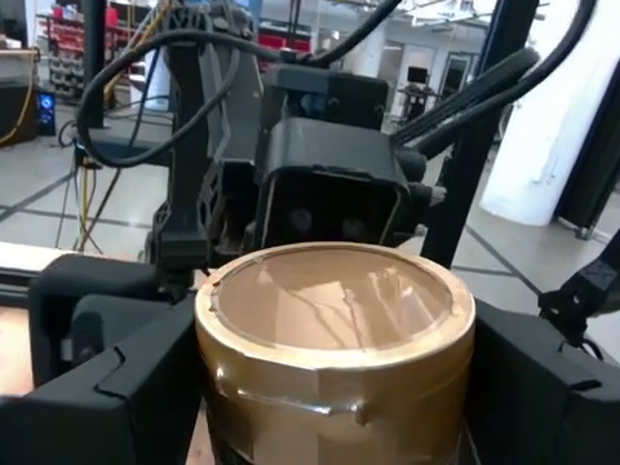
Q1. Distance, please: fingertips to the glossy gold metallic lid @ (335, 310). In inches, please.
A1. 0.9in

